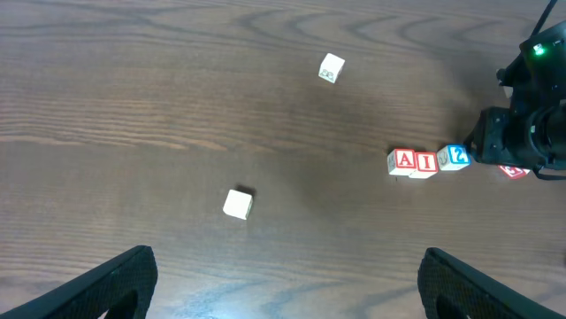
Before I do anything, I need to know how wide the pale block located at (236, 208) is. Probably around 32 mm.
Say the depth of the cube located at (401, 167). The cube located at (401, 167) sits about 405 mm away.
